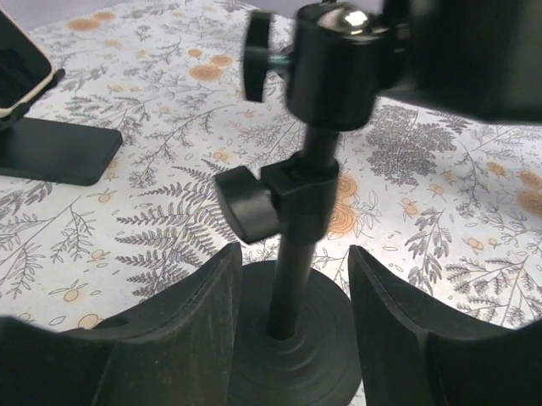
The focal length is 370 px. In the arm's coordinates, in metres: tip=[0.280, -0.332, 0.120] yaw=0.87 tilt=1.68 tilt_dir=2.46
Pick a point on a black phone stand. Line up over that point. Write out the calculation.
Black phone stand: at (14, 145)
Spot straight below the gripper: (297, 252)
Gap right in the picture ≈ -0.234 m
Gap up in the picture ≈ 0.165 m
Picture right, in the arm's axes = (cos(yaw), sin(yaw)) = (cos(0.87), sin(0.87)) = (0.645, 0.764)
Picture up, in the arm's axes = (-sin(yaw), cos(yaw)) = (-0.764, 0.645)
Move = gap right × picture right + gap up × picture up = -0.234 × (0.645, 0.764) + 0.165 × (-0.764, 0.645) = (-0.277, -0.072) m
New position = tip + move = (0.280, -0.332) + (-0.277, -0.072) = (0.003, -0.404) m
Distance to move = √((-0.277)² + (-0.072)²) = 0.286 m
Already lined up (within 0.02 m)? 0.286 ≥ 0.02, so no
